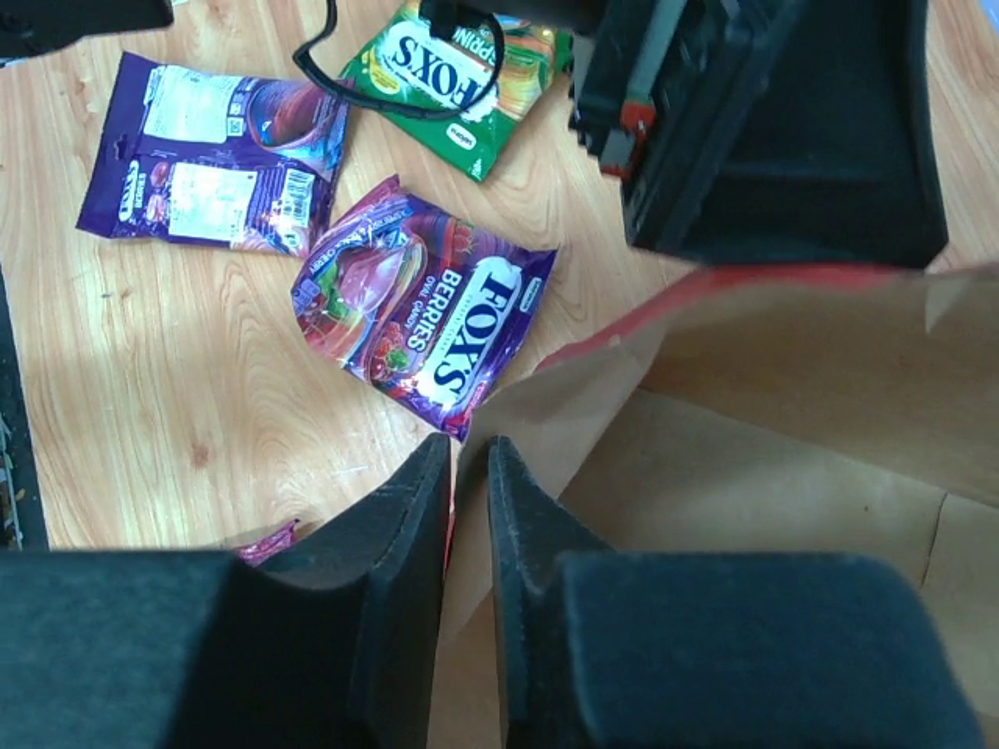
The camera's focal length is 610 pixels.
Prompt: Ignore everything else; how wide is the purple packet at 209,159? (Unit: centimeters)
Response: The purple packet at 209,159: about 16.7 centimeters.

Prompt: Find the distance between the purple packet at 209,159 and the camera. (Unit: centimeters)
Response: About 41.3 centimeters from the camera.

